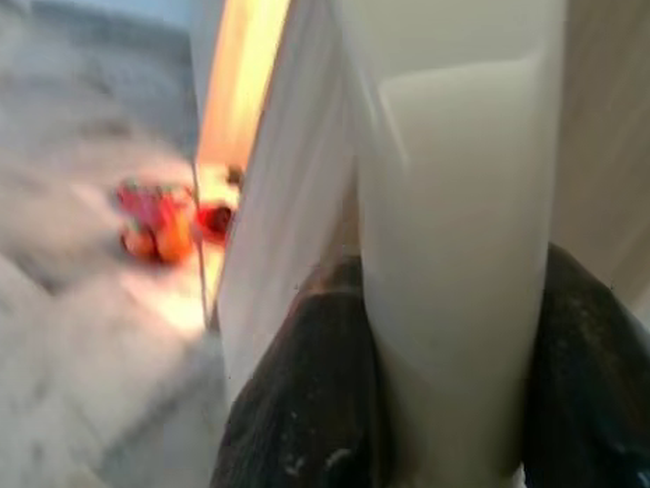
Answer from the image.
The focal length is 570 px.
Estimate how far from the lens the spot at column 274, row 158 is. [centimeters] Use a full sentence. The camera sees the spot at column 274, row 158 at a depth of 84.8 centimeters.
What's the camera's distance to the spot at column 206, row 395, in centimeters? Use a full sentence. Seen from the camera, the spot at column 206, row 395 lies at a depth of 103.9 centimeters.
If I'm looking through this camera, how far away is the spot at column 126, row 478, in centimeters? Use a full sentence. Along the camera's viewing axis, the spot at column 126, row 478 is 88.3 centimeters out.
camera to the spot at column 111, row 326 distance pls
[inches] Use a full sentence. From where the picture was taken, the spot at column 111, row 326 is about 43.5 inches away.
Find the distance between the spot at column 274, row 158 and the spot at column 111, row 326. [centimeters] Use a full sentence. Between the spot at column 274, row 158 and the spot at column 111, row 326, the distance is 51.4 centimeters.
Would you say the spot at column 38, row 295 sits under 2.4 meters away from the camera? Yes
